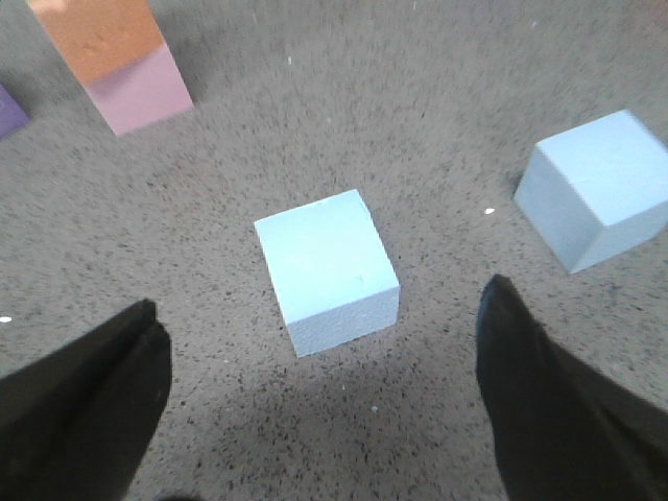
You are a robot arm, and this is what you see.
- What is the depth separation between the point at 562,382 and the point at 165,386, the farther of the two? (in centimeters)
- ~2.2 cm
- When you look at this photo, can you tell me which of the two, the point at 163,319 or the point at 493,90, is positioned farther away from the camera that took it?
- The point at 493,90
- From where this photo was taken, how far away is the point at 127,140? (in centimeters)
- ~38.5 cm
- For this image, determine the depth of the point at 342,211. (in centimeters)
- ~27.1 cm
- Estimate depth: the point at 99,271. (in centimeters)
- ~32.9 cm
